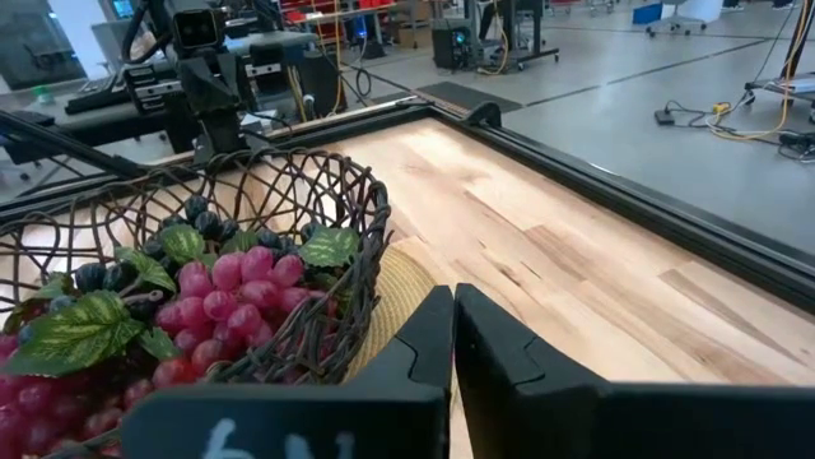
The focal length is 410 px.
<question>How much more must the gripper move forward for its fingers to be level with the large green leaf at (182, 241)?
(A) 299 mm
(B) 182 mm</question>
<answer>B</answer>
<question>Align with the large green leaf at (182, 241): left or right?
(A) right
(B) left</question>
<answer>B</answer>
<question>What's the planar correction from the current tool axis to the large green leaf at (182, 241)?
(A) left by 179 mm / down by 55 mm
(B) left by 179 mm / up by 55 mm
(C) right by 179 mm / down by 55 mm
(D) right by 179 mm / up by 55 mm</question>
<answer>A</answer>
